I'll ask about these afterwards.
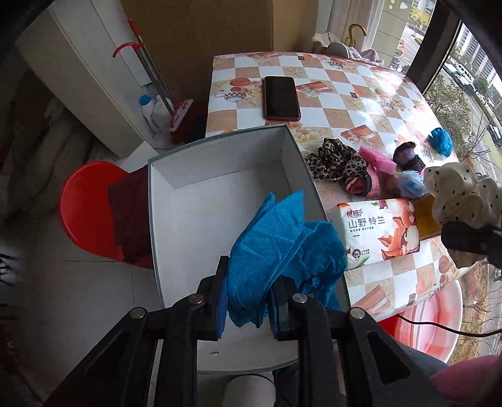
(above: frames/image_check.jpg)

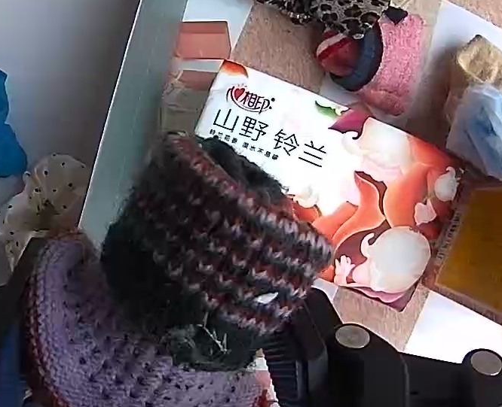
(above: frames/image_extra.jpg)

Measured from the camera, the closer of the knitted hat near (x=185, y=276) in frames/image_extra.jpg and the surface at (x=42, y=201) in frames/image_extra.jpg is the knitted hat near (x=185, y=276) in frames/image_extra.jpg.
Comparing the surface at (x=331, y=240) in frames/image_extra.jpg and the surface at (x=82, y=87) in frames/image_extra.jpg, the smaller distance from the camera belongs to the surface at (x=331, y=240) in frames/image_extra.jpg.
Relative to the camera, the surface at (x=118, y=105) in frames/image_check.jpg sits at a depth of 674 mm.
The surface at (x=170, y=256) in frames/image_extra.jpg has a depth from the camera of 80 mm.
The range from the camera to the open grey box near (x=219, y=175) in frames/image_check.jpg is 331 mm.
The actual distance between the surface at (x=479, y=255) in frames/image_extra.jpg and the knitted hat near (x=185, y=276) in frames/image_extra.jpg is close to 217 mm.
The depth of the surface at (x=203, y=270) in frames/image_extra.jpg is 78 mm.
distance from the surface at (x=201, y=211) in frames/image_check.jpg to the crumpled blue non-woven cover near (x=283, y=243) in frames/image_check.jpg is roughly 241 mm
